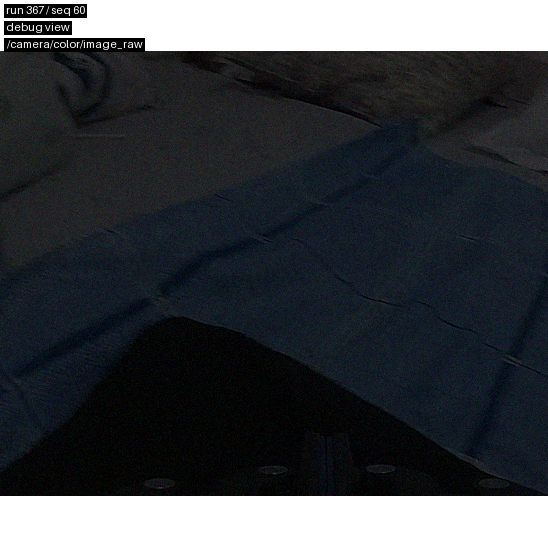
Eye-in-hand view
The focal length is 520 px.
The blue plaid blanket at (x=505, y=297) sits 35.1 cm from the camera.
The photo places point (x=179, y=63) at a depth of 124.7 cm.
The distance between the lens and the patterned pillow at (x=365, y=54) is 81.9 cm.
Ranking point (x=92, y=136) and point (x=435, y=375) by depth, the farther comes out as point (x=92, y=136).
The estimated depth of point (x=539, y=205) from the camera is 52.2 cm.
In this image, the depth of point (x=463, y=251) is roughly 40.0 cm.
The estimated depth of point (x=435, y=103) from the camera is 80.0 cm.
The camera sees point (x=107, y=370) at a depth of 26.1 cm.
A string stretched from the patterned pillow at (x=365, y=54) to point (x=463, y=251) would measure 55.0 cm.
